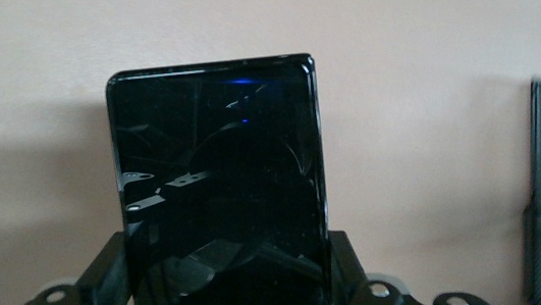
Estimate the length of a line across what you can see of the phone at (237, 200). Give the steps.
Physical size ≈ 7.0 cm
Opposite edges: (122, 211), (325, 192)
Size in the image = √((325 - 122)² + (211 - 192)²) = 204 px
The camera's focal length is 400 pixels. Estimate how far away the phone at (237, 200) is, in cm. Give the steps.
Depth = focal length × physical size / size in the image = 400 × 7.0 / 204 = 13.7 cm
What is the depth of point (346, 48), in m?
0.305
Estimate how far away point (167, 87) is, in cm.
13.2
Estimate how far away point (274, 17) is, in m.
0.278
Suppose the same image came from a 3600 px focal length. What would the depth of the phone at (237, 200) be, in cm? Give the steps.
Depth = focal length × physical size / size in the image = 3600 × 7.0 / 204 = 123.5 cm
